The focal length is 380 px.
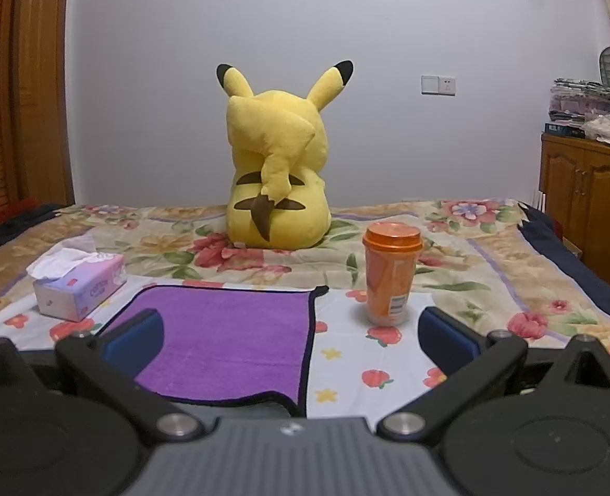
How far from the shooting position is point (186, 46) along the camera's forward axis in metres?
1.67

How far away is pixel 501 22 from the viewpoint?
150.8 cm

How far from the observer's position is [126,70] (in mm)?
1717

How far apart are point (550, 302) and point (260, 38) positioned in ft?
5.43

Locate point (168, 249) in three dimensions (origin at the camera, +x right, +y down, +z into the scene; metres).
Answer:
(-0.331, 0.005, 0.896)

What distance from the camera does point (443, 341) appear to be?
112mm

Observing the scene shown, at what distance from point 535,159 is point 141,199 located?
213.9 cm

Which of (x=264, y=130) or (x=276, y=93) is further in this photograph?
(x=276, y=93)

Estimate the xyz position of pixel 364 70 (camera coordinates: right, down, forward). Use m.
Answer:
(0.288, -0.831, 1.673)

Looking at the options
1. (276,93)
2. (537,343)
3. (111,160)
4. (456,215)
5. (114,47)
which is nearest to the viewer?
(537,343)

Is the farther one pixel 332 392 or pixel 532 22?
pixel 532 22

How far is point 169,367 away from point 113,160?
1.82 meters

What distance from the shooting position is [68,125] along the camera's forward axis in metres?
1.84

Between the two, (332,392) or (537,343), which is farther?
(537,343)

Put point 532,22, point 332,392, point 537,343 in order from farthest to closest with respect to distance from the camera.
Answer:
point 532,22 → point 537,343 → point 332,392

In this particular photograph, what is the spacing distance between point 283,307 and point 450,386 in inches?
20.55

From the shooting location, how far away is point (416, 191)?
186.0 cm

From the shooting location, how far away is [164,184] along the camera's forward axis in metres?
1.93

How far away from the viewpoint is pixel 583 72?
1.52 m

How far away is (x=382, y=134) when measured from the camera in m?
1.77

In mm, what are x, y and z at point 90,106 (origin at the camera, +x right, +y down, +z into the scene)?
(-1183, -766, 1791)

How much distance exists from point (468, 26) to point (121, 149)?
1916mm

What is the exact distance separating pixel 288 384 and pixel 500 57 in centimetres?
187.7
